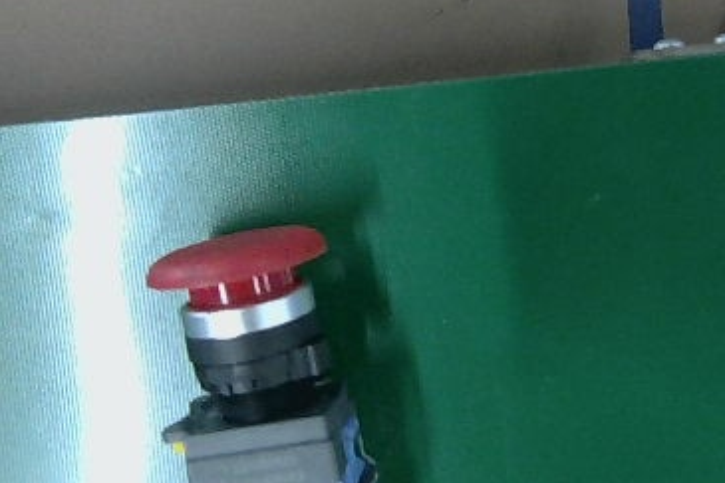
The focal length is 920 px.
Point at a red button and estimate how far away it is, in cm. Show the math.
Position in the image: (243, 269)
Edges: (152, 287), (322, 253)
Apparent size = √((322 − 152)² + (287 − 253)²) = 173 px
True size ≈ 3.8 cm
Distance = focal length × true size ÷ apparent size = 920 × 3.8 ÷ 173 = 20.2 cm
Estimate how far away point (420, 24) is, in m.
0.290
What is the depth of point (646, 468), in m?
0.225
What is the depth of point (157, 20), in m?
0.293
